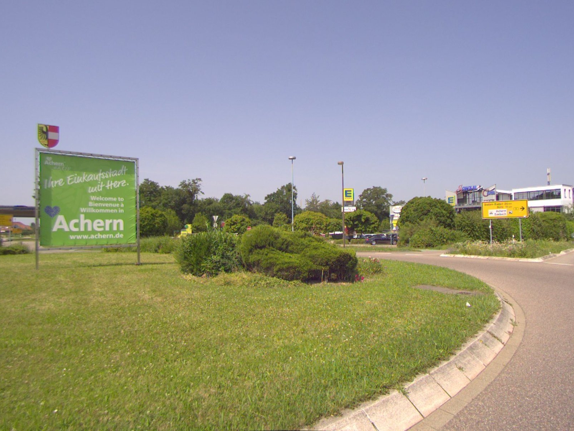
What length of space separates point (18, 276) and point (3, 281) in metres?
0.74

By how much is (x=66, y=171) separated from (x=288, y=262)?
23.0ft

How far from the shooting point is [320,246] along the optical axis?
8.83 m

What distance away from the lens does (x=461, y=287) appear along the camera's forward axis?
26.7ft

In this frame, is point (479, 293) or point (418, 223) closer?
point (479, 293)

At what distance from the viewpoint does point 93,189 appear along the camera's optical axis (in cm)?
1059

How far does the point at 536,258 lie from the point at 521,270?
8293mm

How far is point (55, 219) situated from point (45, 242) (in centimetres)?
66

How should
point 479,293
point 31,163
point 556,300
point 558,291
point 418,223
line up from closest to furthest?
point 479,293 → point 556,300 → point 558,291 → point 31,163 → point 418,223

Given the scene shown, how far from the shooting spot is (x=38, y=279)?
7.72 m

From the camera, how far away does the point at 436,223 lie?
3783 centimetres

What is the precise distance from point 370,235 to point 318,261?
42.7 m

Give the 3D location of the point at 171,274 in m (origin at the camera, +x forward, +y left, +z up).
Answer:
(8.92, 2.92, -1.43)

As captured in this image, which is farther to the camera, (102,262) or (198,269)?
(102,262)

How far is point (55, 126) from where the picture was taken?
10.0 metres

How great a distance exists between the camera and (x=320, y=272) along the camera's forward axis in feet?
28.4

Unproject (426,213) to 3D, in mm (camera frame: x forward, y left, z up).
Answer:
(38030, -15062, 219)

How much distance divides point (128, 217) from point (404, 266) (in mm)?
9267

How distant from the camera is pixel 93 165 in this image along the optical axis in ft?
34.8

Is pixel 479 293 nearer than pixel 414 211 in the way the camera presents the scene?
Yes

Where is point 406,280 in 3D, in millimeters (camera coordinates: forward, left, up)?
(8784, -2980, -1564)

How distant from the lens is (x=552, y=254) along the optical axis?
843 inches

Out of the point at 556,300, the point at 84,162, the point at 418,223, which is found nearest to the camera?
the point at 556,300
